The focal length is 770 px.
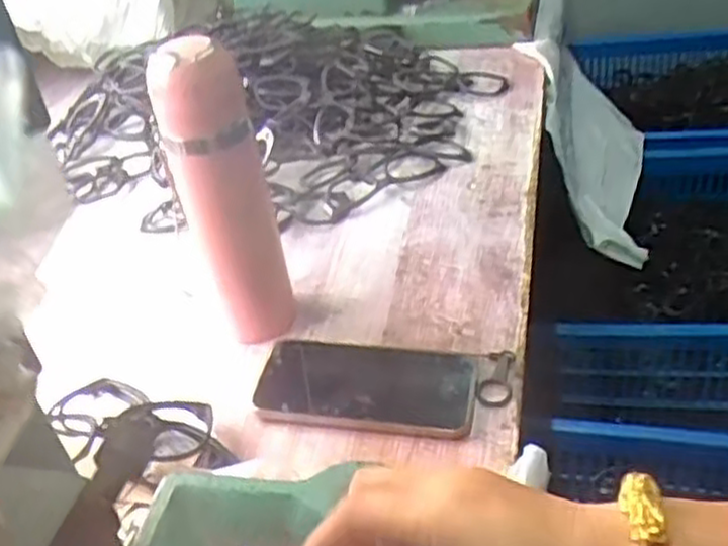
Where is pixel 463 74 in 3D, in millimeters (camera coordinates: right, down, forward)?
(119, -238, 929)

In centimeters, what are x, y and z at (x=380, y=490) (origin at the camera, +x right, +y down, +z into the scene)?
(0.7, 9.7, 34.6)

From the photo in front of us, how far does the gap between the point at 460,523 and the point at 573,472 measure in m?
0.723

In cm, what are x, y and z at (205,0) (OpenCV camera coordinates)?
(-23.7, -40.8, 115.9)

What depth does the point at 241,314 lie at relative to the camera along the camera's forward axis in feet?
2.044

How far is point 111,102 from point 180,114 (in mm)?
470

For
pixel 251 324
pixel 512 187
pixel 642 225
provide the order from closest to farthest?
pixel 251 324 → pixel 512 187 → pixel 642 225

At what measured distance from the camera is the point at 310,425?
556 millimetres

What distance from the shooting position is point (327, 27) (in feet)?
3.226

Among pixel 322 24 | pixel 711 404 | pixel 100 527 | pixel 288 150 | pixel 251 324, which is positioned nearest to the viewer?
pixel 100 527

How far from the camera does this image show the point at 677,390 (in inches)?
44.99

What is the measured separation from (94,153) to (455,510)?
2.393ft

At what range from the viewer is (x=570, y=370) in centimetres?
114.6

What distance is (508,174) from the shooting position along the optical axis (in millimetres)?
780

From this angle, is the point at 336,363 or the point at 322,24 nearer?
the point at 336,363

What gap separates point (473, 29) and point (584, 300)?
444 millimetres

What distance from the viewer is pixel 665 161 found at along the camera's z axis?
144.8cm

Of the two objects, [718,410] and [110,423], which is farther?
[718,410]

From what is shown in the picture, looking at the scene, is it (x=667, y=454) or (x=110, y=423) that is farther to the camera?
(x=667, y=454)

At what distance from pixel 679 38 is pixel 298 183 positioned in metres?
1.382

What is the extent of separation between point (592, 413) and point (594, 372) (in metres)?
0.085

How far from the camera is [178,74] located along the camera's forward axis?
0.500 metres

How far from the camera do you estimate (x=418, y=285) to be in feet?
2.180
